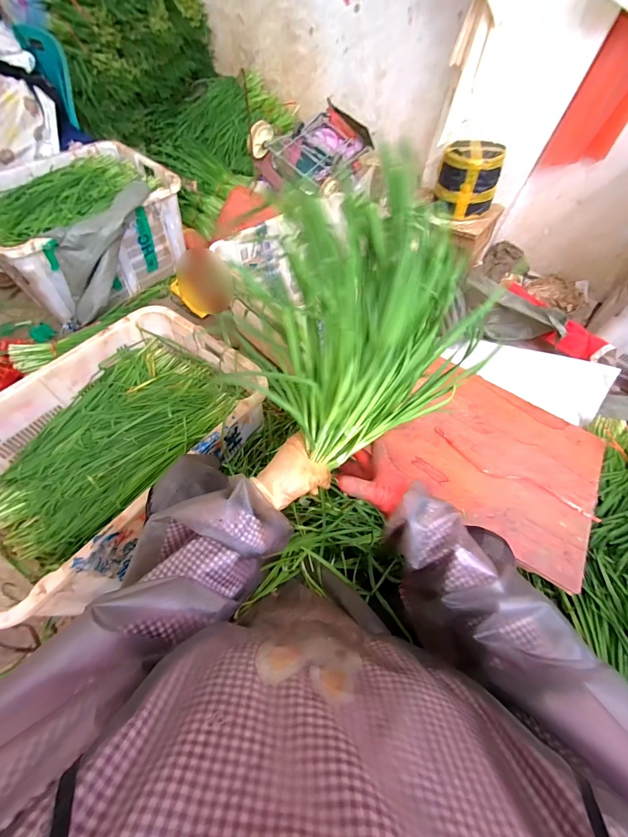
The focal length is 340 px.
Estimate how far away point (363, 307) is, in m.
0.41
